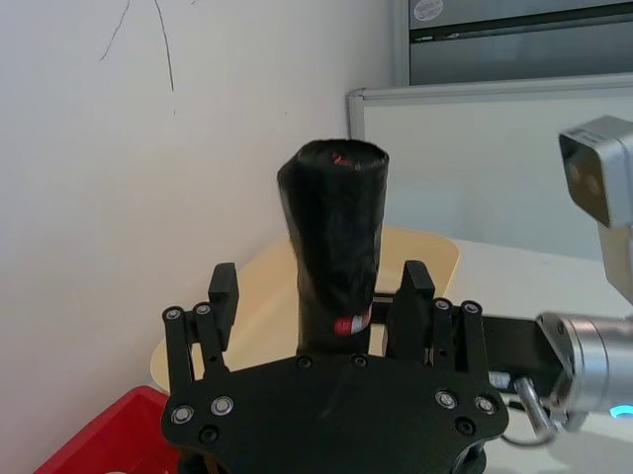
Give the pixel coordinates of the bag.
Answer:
(336, 227)

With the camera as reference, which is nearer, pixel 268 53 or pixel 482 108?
pixel 268 53

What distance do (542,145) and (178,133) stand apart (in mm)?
637

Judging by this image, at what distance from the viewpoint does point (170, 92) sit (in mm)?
433

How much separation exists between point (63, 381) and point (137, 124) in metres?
0.273

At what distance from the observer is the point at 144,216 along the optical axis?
0.437 meters

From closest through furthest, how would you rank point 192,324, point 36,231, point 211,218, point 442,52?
point 192,324
point 36,231
point 211,218
point 442,52

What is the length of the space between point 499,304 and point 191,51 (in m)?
0.593

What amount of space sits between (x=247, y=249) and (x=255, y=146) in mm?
157

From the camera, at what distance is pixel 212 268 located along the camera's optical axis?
0.546m

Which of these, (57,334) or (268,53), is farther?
(268,53)

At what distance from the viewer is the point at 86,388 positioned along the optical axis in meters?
0.412

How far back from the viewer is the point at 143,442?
39.6cm

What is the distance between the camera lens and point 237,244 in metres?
0.586

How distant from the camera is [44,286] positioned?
1.170 ft

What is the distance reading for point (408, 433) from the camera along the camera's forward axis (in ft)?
0.313

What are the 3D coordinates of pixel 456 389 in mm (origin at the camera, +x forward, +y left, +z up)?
(109, -40, -43)

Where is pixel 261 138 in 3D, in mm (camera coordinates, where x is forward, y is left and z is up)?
(586, 81, 151)
